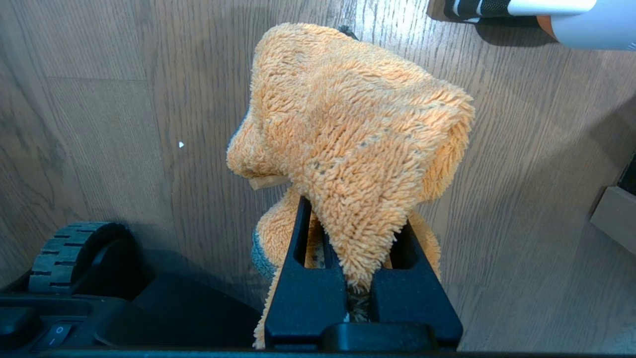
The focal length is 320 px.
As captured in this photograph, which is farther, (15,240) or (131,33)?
(15,240)

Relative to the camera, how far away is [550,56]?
0.371 meters

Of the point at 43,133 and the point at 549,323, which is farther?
the point at 549,323

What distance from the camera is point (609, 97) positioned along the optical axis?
391mm

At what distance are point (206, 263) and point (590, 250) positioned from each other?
22.96 inches

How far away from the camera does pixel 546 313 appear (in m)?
0.532

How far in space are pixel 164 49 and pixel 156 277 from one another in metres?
0.347

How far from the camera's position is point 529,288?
1.672 feet

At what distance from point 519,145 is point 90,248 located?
564 millimetres

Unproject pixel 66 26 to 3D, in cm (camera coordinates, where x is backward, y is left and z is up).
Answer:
(-37.5, 29.1, 17.9)

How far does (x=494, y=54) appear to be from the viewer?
1.212 feet

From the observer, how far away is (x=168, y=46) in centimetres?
37.8

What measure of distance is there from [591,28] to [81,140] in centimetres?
55.2

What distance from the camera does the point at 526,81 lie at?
0.381 m

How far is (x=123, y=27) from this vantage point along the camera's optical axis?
1.219 feet

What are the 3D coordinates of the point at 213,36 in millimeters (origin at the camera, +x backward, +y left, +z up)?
(-370, 120, 166)

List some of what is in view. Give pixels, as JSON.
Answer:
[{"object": "cloth", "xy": [348, 138]}]
